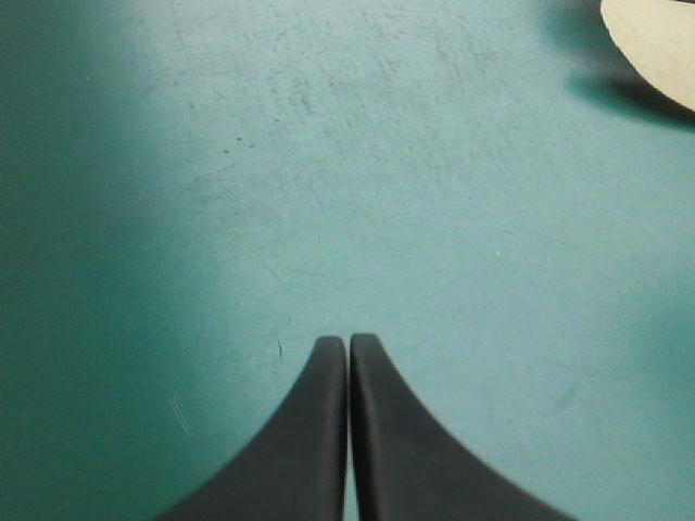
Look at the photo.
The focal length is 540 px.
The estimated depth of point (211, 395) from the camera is 0.26 meters.
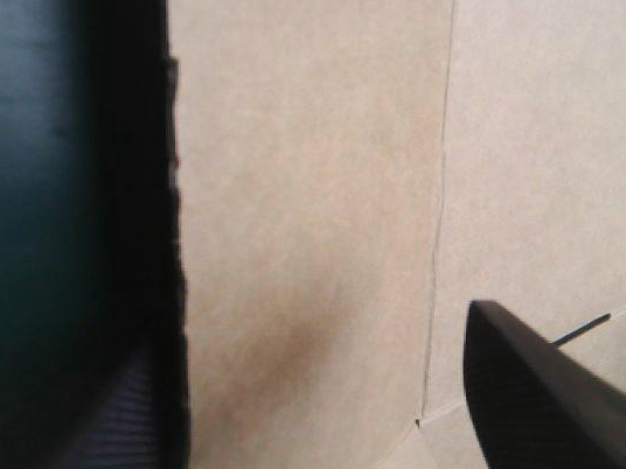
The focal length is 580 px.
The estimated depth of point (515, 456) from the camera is 0.10 meters.
